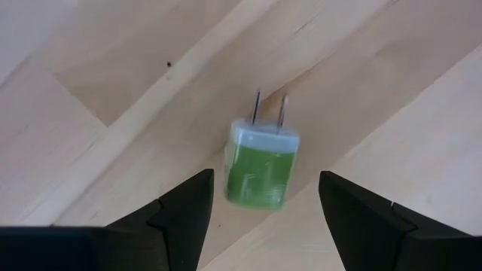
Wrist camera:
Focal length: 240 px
How far is the green plug located at (262, 167) from the end of the gripper fingers, in centimetres?
0.7 cm
